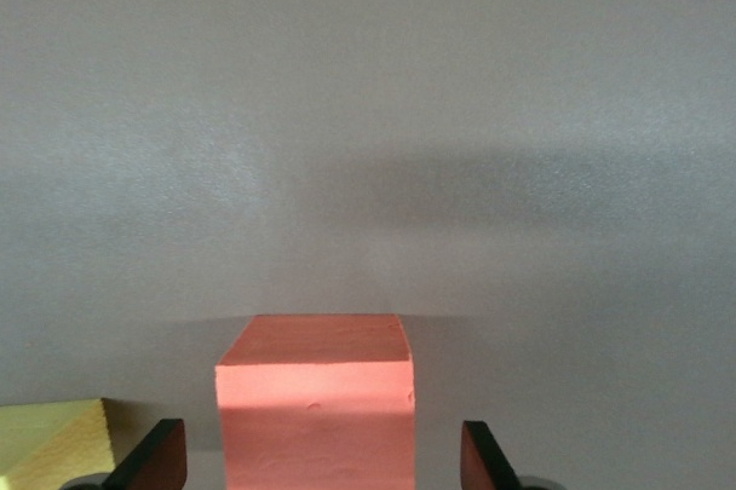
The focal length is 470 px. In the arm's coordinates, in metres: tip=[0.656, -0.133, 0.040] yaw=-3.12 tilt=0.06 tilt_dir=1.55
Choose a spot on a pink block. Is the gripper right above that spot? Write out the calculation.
Pink block: at (315, 388)
Spot straight below the gripper: (323, 447)
Gap right in the picture ≈ 0.000 m
Gap up in the picture ≈ 0.028 m
Picture right, in the arm's axes = (cos(yaw), sin(yaw)) = (cos(-3.12), sin(-3.12)) = (-1.000, -0.022)
Picture up, in the arm's axes = (-sin(yaw), cos(yaw)) = (0.022, -1.000)
Move = gap right × picture right + gap up × picture up = 0.000 × (-1.000, -0.022) + 0.028 × (0.022, -1.000) = (0.001, -0.028) m
Target = tip + move = (0.656, -0.133) + (0.001, -0.028) = (0.657, -0.161) m
Length of the move = √(0.001² + (-0.028)²) = 0.028 m
Lined up (within 0.02 m)? 0.028 ≥ 0.02, so no
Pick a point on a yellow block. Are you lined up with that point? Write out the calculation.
Yellow block: at (22, 451)
Spot straight below the gripper: (323, 447)
Gap right in the picture ≈ -0.110 m
Gap up in the picture ≈ -0.002 m
Picture right, in the arm's axes = (cos(yaw), sin(yaw)) = (cos(-3.12), sin(-3.12)) = (-1.000, -0.022)
Picture up, in the arm's axes = (-sin(yaw), cos(yaw)) = (0.022, -1.000)
Move = gap right × picture right + gap up × picture up = -0.110 × (-1.000, -0.022) + (-0.002) × (0.022, -1.000) = (0.110, 0.004) m
Target = tip + move = (0.656, -0.133) + (0.110, 0.004) = (0.766, -0.129) m
Length of the move = √(0.110² + 0.004²) = 0.110 m
Lined up (within 0.02 m)? 0.110 ≥ 0.02, so no
